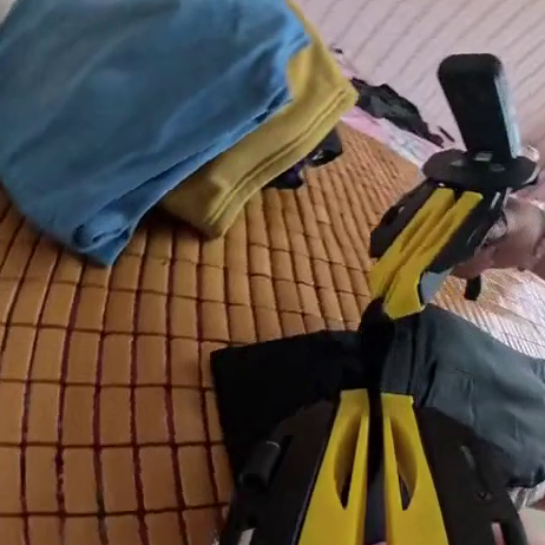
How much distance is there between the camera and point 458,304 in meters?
0.523

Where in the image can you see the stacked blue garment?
(127, 66)

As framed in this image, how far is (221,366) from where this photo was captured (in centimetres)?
28.6

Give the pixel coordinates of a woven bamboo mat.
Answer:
(50, 404)

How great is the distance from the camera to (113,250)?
1.039ft

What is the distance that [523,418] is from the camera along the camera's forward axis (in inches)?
15.13

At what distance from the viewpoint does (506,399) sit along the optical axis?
396 mm

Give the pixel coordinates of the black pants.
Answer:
(474, 391)

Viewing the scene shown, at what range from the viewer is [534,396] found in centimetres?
42.7

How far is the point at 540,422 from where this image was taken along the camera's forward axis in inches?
15.63

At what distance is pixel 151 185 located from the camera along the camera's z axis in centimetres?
29.3
